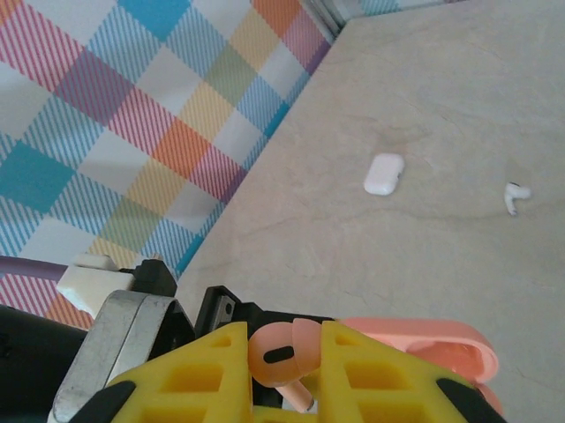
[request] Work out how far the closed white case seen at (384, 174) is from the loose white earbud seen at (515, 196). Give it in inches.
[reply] The distance is about 5.9 inches.
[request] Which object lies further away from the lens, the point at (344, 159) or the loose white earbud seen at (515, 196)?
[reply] My answer is the point at (344, 159).
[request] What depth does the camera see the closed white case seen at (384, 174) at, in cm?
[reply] Somewhere near 45.2 centimetres.
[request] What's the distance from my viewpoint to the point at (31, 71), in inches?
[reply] Estimated at 19.8 inches.
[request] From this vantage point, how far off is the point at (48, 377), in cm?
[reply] It's about 16.1 centimetres away.
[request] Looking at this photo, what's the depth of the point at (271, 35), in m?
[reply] That's 0.704 metres.
